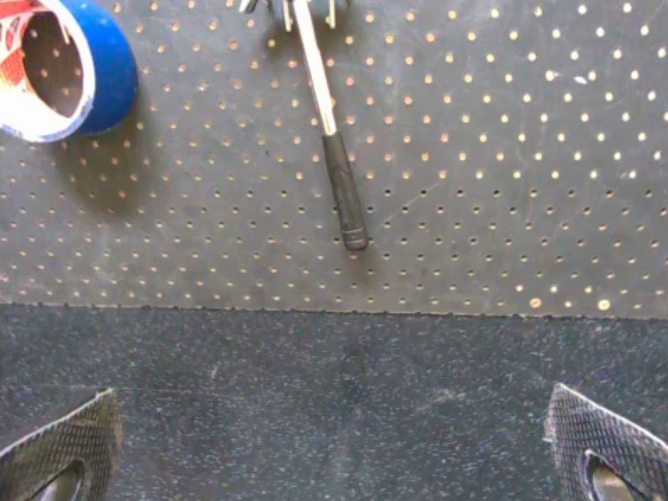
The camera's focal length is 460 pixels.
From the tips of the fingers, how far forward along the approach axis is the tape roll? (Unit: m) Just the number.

0.27

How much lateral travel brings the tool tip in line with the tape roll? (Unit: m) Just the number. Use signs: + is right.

-0.21

